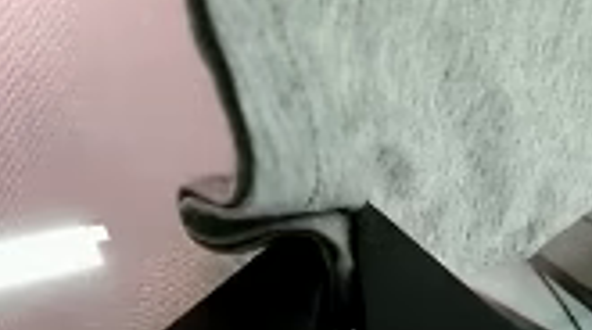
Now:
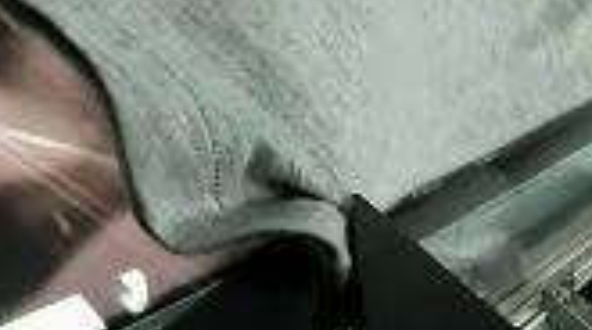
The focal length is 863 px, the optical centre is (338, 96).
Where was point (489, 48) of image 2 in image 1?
out of view
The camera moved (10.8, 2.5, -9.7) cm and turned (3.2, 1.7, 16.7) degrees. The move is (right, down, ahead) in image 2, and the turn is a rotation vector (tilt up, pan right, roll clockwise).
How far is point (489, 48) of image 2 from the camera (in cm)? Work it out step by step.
Same point in image 1: out of view, so can't triangulate
Estimated depth ≈ 49.0 cm
